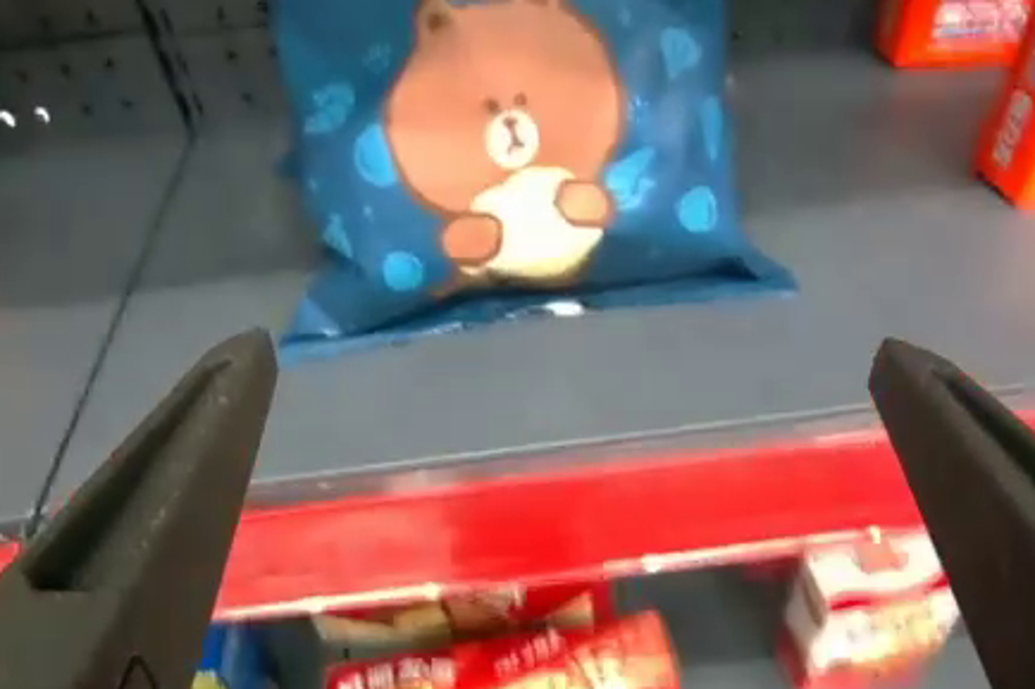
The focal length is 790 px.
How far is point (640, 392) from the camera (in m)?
0.292
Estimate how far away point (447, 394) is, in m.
0.300
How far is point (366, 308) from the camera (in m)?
0.305
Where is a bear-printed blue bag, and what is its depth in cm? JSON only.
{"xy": [504, 75], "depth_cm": 26.8}
